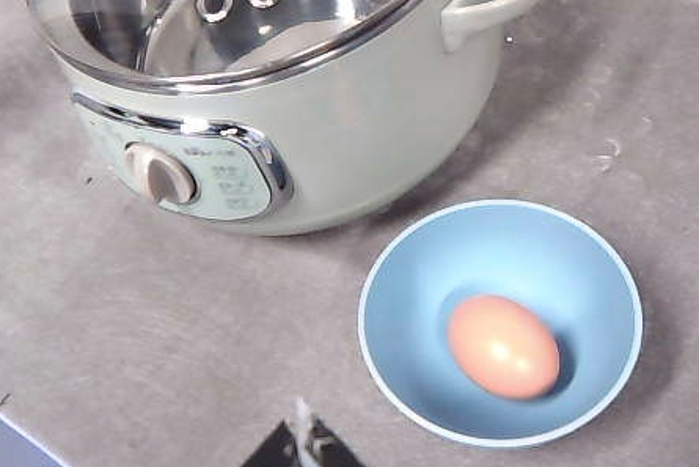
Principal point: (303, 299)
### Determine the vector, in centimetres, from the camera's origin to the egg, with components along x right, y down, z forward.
9.2, 2.2, 32.4

